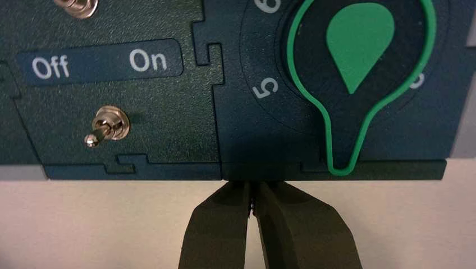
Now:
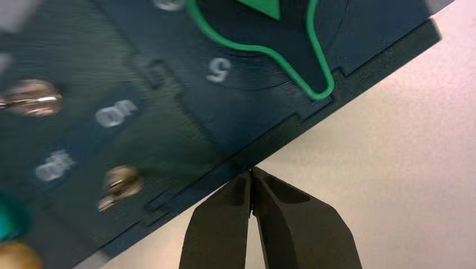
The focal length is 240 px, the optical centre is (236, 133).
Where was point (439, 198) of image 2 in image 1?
out of view
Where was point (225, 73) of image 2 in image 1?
moved
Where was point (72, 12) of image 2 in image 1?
out of view
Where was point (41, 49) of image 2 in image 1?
out of view
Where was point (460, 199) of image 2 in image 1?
out of view
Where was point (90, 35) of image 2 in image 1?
out of view
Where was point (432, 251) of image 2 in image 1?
out of view
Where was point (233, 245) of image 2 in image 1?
on the gripper
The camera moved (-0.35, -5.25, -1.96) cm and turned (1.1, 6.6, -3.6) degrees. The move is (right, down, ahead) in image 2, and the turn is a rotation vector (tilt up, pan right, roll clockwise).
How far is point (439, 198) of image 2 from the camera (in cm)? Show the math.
In image 1: out of view, so can't triangulate
Estimated depth: about 22.1 cm
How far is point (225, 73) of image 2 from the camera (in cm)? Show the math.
In image 1: it moved, so can't triangulate
Estimated depth: about 10.2 cm
